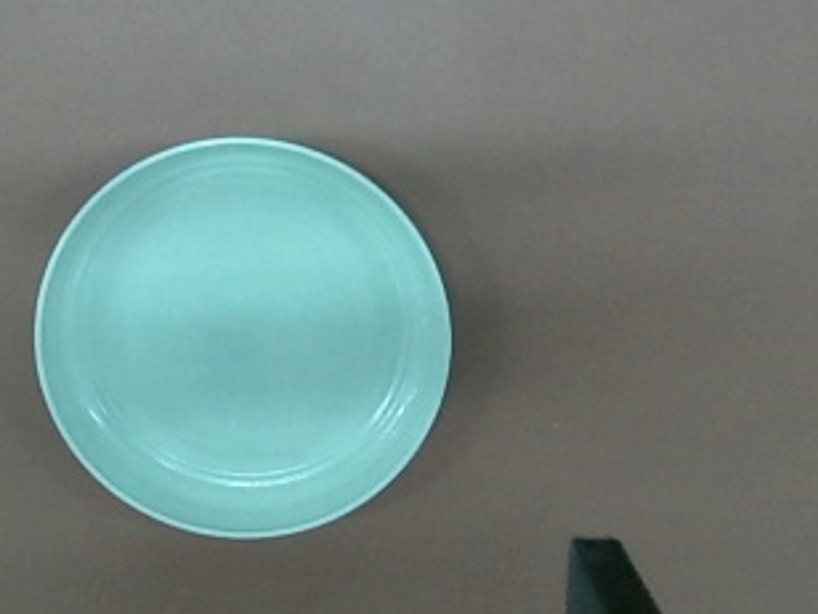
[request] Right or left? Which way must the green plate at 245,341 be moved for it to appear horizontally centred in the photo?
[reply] right
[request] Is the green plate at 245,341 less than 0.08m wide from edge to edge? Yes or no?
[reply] no
